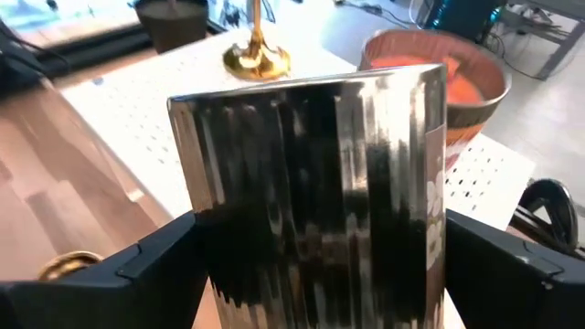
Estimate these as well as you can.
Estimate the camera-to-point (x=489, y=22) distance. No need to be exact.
~238cm

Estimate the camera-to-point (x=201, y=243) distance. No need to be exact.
~9cm

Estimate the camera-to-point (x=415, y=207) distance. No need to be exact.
~7cm

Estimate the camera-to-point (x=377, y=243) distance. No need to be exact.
~7cm

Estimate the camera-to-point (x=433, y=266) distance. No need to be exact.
~7cm

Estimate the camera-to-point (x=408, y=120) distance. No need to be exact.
~6cm

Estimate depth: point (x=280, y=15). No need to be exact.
~269cm

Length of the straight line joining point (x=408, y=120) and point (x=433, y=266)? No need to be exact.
~4cm

